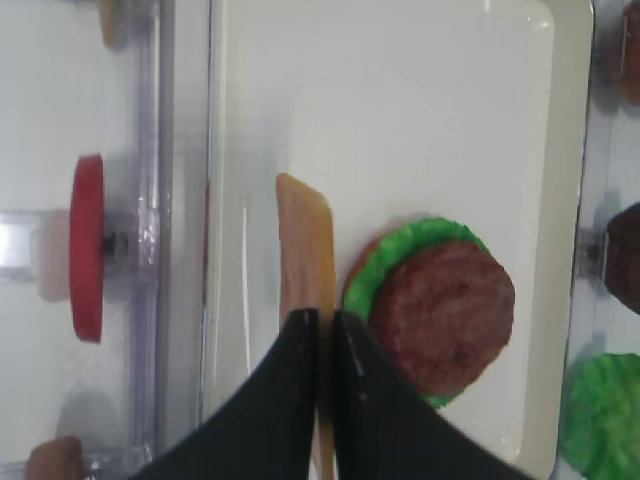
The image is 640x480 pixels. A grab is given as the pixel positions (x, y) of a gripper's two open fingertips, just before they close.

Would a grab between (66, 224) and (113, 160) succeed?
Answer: No

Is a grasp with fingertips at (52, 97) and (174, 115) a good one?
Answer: No

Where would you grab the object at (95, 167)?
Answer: [[45, 248], [133, 245]]

